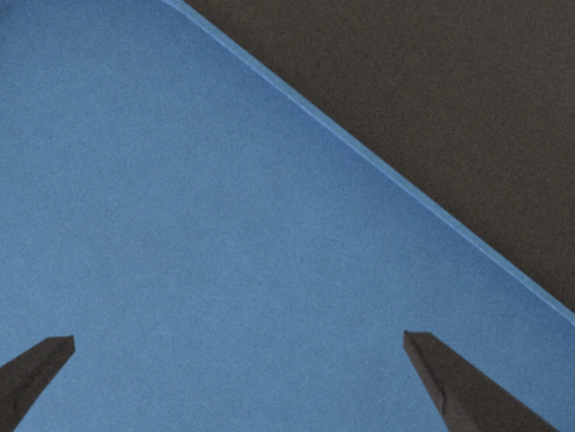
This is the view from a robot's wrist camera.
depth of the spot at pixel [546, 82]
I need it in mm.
160
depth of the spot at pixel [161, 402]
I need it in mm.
178
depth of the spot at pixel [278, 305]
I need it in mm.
171
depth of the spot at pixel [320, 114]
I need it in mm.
141
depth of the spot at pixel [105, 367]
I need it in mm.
175
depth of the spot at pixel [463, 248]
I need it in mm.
169
